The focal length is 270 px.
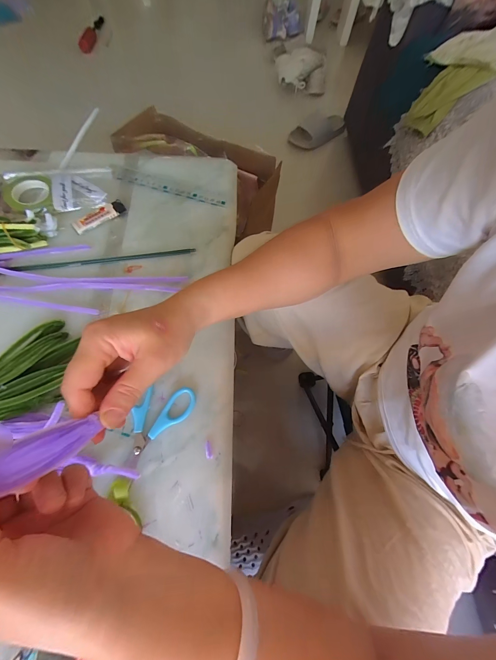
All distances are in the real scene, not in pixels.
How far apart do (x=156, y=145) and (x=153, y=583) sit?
70.1 cm

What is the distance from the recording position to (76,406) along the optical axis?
177 mm

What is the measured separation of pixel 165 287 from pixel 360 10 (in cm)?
214.1

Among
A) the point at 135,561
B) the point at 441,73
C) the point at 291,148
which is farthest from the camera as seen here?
the point at 291,148

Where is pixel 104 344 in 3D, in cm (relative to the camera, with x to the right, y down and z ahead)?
(-10.1, 1.0, 18.7)

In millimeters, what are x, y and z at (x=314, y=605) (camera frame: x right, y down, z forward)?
(54, 223, 216)

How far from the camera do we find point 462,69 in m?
0.626

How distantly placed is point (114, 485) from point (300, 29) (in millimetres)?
2286

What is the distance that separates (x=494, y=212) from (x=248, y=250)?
0.285 meters

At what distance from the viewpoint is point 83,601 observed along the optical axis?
0.132 m

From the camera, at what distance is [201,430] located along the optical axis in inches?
11.88

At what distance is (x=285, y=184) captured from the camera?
3.958ft

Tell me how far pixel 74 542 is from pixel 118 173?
485 millimetres

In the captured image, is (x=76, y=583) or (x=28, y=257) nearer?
(x=76, y=583)

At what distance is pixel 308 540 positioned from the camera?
0.332 metres

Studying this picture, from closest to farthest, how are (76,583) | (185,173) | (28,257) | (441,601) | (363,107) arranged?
(76,583) → (441,601) → (28,257) → (185,173) → (363,107)

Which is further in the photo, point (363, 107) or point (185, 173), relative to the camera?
point (363, 107)

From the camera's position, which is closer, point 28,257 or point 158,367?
point 158,367

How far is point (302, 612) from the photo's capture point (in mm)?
199

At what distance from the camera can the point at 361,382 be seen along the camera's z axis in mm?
459

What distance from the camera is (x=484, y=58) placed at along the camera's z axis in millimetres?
614

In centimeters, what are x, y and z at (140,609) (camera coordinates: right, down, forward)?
(-5.8, 15.2, 14.5)

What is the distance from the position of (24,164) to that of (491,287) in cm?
64.1
